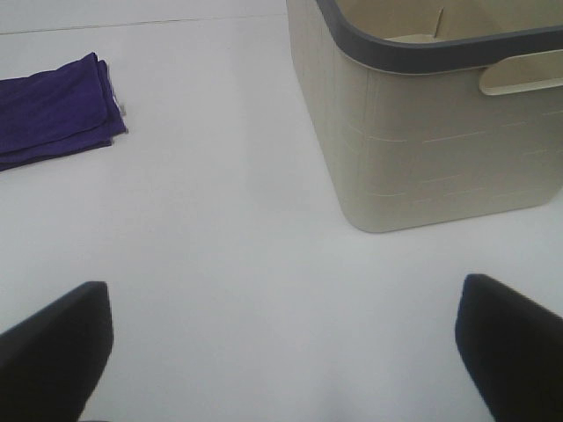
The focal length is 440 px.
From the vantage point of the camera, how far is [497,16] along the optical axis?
0.485 metres

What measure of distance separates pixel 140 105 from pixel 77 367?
50.0cm

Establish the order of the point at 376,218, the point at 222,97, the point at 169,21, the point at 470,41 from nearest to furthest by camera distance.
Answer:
the point at 470,41, the point at 376,218, the point at 222,97, the point at 169,21

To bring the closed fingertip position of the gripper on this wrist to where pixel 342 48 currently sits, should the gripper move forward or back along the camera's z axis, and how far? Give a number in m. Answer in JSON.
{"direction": "forward", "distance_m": 0.155}

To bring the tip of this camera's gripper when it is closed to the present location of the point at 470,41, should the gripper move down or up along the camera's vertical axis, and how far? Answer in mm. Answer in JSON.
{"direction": "up", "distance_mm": 119}

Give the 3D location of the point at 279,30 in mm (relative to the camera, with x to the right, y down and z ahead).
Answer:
(-4, -249, 665)

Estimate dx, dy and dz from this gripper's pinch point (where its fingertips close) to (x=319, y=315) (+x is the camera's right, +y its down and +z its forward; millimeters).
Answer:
(32, 70, 254)

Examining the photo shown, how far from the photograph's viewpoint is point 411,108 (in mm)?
292

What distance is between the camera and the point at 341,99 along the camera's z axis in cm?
33.0

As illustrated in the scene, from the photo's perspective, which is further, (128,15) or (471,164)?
(128,15)

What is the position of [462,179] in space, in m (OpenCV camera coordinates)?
(0.151, -0.013, 0.371)

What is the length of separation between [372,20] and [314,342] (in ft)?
1.481

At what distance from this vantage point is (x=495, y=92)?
28.8 cm

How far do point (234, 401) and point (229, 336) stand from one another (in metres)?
0.051

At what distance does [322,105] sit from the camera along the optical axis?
42.5 cm

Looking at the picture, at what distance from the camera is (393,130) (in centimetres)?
31.0

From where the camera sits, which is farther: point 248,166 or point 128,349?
point 248,166

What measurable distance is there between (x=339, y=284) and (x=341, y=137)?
13.1 centimetres

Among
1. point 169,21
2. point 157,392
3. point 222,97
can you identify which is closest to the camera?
point 157,392

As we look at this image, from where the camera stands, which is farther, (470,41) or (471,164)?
(471,164)

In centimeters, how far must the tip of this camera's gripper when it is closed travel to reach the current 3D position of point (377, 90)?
20.2

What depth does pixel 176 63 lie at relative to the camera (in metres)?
0.616

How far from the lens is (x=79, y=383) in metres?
0.102

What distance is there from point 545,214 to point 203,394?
358 mm

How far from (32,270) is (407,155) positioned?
34.7cm

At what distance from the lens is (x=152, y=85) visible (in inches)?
23.01

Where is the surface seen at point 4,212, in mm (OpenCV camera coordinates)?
(-282, 17, 453)
